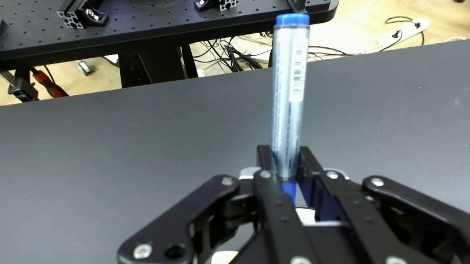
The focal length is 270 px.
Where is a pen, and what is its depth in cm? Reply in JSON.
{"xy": [290, 91], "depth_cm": 14.6}
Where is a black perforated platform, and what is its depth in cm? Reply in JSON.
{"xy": [146, 18], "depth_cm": 45.9}
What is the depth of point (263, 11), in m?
0.455
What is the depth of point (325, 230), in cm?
9.3
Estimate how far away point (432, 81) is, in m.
0.411
